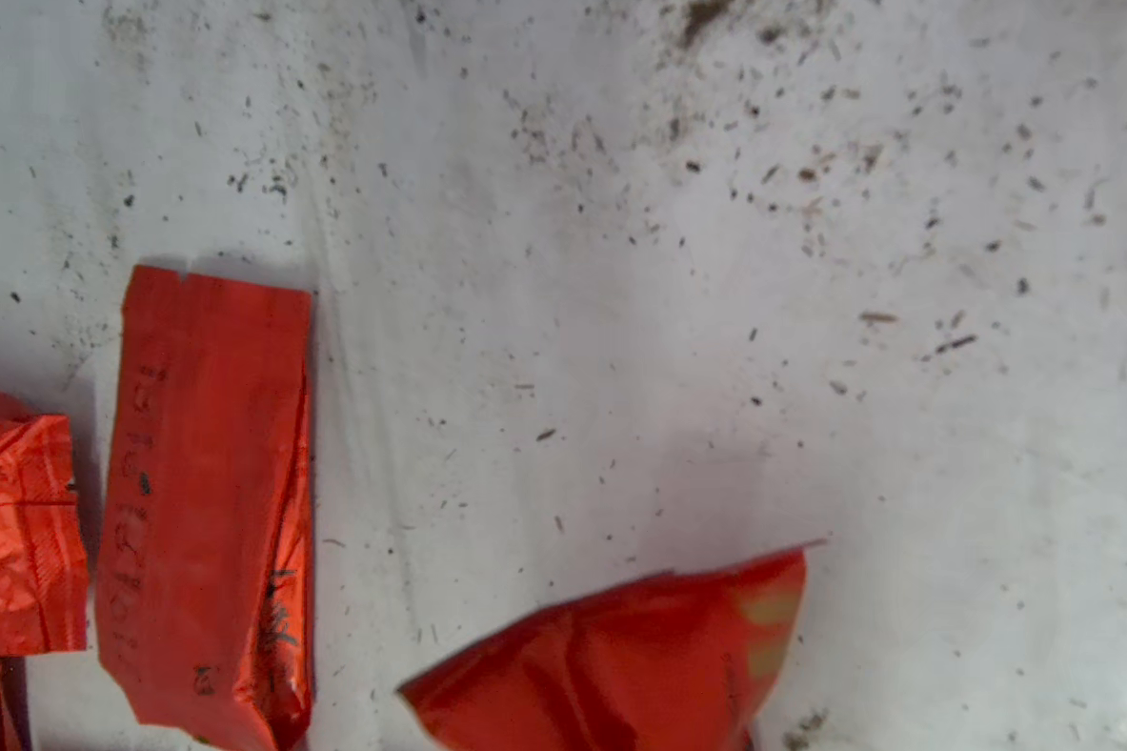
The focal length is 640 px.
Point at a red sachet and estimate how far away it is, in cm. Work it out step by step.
Pixel: (205, 537)
Opposite edges: (204, 276), (204, 741)
Apparent size = 741 − 276 = 465 px
Actual size ≈ 10.1 cm
Depth = focal length × actual size / apparent size = 640 × 10.1 / 465 = 13.9 cm
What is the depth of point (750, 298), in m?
0.104
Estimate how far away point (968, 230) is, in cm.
9.3
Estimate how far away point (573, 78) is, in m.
0.109
